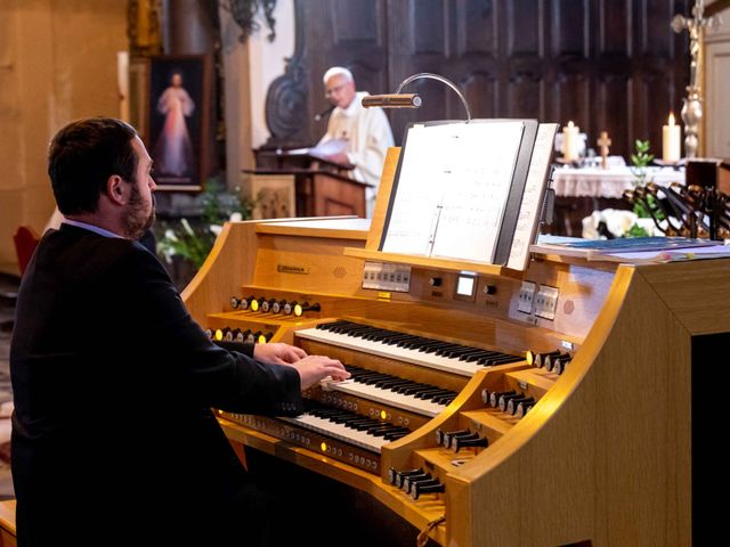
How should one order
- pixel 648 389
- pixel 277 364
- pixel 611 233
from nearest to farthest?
pixel 648 389 < pixel 277 364 < pixel 611 233

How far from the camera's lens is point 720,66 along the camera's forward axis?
13.1 metres

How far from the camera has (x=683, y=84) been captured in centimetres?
1390

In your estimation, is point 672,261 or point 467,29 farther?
point 467,29

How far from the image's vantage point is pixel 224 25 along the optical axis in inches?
485

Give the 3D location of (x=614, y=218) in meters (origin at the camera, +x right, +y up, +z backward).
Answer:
(1.21, 0.27, -5.98)

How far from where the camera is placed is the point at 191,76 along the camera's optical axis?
35.8 ft

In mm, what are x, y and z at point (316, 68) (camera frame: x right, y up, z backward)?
(-490, 2069, -12469)

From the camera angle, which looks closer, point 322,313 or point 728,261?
point 728,261

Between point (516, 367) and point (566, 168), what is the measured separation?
706 cm

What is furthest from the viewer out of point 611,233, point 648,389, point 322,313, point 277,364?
point 611,233

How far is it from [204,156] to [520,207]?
26.4ft

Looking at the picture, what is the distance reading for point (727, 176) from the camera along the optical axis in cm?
504

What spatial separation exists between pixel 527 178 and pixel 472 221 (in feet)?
0.74

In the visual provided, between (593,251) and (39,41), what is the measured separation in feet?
35.3

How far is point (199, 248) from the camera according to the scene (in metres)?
10.2

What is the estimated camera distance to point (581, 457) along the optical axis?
263 cm

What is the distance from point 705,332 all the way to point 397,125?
10091 millimetres

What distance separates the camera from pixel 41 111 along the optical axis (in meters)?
12.9

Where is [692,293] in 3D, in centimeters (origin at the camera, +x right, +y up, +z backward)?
(73, -4, -273)

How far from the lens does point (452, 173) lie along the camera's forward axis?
11.7ft

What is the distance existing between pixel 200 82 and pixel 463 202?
25.4ft

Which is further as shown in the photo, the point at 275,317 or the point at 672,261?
the point at 275,317
